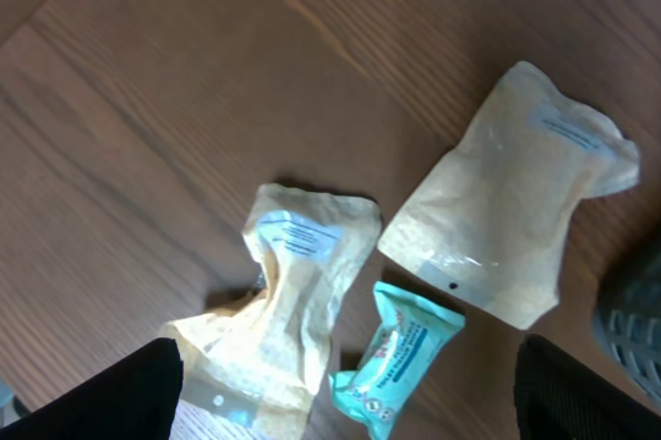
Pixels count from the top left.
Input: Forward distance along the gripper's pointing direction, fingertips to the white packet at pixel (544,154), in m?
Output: 0.245 m
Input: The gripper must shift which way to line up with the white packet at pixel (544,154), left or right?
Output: Right
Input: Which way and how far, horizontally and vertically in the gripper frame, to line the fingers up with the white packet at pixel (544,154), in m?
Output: 0.180 m to the right / 0.022 m down
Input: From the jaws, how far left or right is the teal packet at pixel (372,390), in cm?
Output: 3.9 cm to the right
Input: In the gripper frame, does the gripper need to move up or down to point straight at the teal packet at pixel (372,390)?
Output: Down
